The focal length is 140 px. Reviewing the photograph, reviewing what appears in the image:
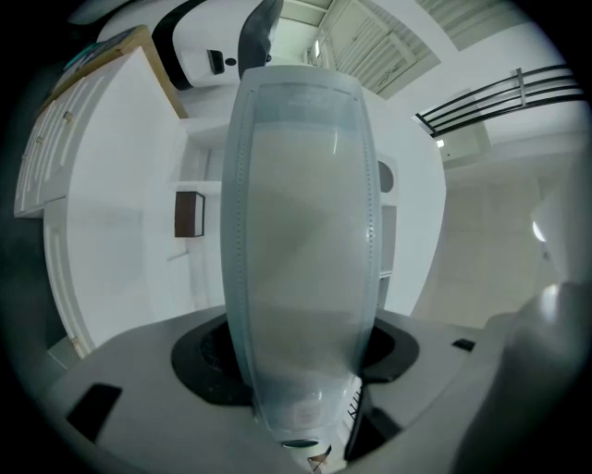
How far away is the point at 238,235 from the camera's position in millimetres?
63

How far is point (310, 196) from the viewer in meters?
0.07

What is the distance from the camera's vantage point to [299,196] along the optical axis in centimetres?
6.6

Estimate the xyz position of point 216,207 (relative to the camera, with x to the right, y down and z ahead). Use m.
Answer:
(-0.413, -0.146, 0.651)

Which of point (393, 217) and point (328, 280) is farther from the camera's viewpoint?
point (393, 217)

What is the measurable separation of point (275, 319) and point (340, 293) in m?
0.04

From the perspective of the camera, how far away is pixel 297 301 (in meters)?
0.07

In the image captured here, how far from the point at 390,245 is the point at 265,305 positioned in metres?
0.90

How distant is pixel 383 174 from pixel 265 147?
83.7cm

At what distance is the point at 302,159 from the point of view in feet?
0.21

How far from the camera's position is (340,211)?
68mm

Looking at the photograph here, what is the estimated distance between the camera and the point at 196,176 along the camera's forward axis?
2.015ft

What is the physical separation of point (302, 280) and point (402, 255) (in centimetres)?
142.2

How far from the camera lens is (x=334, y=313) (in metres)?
0.07

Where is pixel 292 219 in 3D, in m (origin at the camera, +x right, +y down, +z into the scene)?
(-0.002, -0.008, 0.066)

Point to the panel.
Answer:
[301,231]

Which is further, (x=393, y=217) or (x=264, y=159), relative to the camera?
(x=393, y=217)

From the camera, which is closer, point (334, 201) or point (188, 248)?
point (334, 201)
